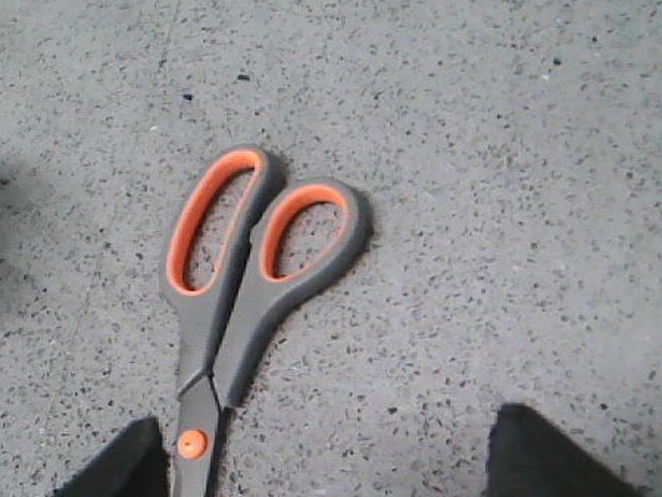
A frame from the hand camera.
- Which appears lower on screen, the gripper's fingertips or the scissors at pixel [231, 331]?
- the gripper's fingertips
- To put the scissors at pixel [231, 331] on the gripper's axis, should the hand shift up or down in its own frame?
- down
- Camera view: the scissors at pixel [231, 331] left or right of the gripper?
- left
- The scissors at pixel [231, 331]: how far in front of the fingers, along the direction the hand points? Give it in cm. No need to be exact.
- around 14 cm
